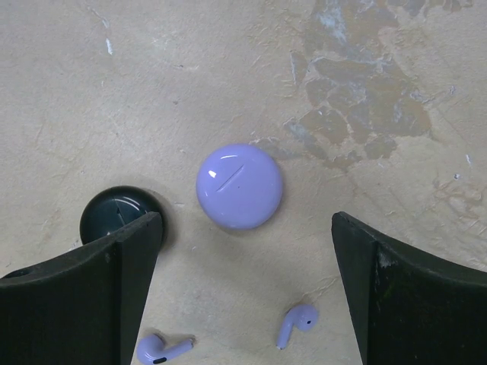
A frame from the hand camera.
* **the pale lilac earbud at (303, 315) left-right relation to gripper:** right
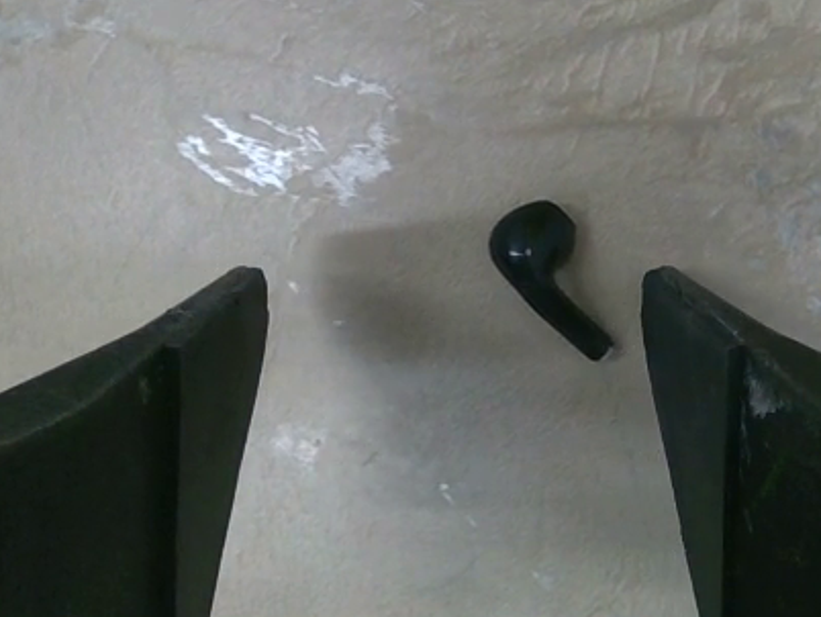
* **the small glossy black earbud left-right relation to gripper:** right
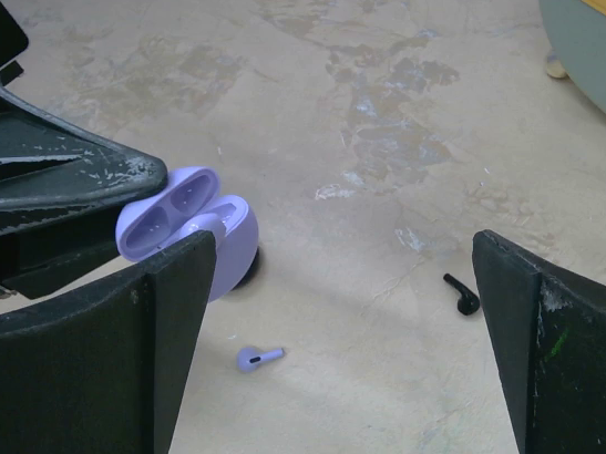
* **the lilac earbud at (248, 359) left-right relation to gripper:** left
